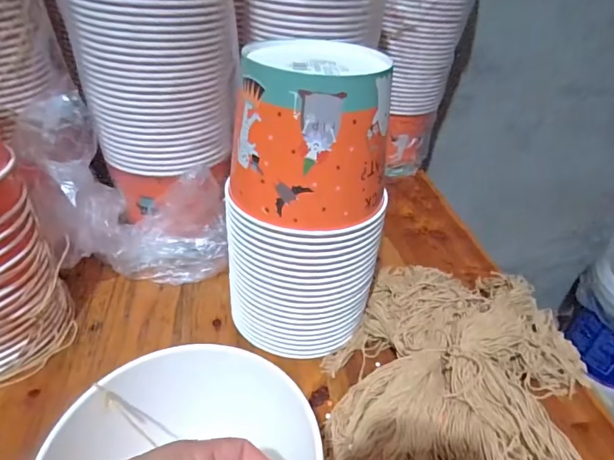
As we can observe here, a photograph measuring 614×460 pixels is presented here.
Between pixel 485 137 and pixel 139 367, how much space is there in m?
1.026

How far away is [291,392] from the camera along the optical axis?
0.292 meters

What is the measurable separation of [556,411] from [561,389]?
0.083 feet

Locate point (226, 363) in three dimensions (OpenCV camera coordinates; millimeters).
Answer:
(-58, 96, 308)

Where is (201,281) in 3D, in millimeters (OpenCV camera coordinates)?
(-143, 70, 576)

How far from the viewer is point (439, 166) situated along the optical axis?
1.158 m

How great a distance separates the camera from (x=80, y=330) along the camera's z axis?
1.609ft

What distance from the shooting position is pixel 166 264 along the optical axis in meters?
0.567

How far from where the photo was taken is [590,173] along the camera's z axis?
3.909ft

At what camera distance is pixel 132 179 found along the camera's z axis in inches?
21.53

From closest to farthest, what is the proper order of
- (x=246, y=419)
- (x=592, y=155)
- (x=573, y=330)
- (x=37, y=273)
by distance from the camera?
(x=246, y=419) → (x=37, y=273) → (x=592, y=155) → (x=573, y=330)

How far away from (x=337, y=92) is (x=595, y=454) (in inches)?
16.42

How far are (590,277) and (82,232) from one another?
1.339 meters

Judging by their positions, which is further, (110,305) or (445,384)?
(110,305)

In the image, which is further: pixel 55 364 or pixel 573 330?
pixel 573 330

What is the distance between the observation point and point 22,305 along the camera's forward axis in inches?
17.03

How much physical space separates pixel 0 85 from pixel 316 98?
0.400 meters

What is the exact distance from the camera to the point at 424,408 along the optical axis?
392mm

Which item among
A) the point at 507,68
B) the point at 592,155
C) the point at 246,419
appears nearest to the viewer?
the point at 246,419

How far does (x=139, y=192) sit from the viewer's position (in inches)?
21.80

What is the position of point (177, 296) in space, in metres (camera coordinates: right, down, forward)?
(-0.165, 0.085, 0.545)

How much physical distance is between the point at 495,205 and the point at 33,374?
1150 millimetres

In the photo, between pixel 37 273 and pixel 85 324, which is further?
pixel 85 324
